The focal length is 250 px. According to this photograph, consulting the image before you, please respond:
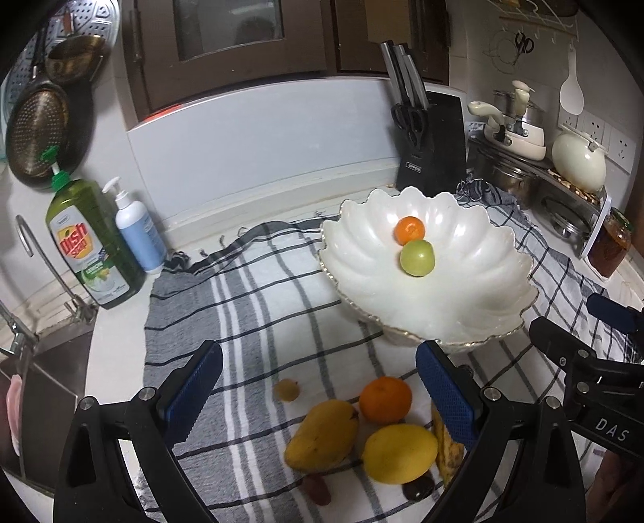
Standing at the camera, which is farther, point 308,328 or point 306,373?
point 308,328

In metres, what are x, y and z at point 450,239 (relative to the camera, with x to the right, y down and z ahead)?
(0.211, -0.054, 0.358)

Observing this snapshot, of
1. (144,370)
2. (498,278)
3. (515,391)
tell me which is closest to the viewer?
(515,391)

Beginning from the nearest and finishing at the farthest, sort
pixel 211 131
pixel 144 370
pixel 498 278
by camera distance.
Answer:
pixel 144 370, pixel 498 278, pixel 211 131

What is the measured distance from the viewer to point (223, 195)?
423 millimetres

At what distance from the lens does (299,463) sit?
0.157 meters

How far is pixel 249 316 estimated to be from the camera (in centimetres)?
30.3

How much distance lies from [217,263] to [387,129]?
0.438 m

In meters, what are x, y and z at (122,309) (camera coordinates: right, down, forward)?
(-0.340, 0.063, 0.325)

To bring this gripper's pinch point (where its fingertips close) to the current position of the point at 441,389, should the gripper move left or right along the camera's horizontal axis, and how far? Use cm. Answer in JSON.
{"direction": "right", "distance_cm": 4.7}

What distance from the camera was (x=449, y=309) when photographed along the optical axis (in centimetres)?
27.7

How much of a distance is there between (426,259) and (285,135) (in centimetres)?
32.1

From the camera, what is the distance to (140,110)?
291mm

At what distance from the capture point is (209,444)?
186mm

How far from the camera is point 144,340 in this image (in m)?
0.283

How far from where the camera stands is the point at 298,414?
21.2cm

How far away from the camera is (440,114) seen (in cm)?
34.2

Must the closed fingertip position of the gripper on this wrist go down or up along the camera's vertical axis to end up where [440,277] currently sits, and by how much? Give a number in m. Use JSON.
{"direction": "up", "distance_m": 0.029}

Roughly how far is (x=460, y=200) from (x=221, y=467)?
0.597 meters

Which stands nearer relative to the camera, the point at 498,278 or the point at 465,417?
the point at 465,417

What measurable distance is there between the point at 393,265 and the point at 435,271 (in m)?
0.064

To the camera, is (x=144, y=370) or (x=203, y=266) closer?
(x=144, y=370)

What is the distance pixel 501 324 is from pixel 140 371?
44.2 centimetres

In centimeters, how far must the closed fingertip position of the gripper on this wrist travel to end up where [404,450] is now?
11.4

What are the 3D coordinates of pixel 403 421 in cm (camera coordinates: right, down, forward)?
(8.1, 14.1, 19.6)

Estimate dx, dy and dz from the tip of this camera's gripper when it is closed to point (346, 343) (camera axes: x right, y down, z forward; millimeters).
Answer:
(30, 43, 136)

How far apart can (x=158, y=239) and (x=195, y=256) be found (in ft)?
0.250
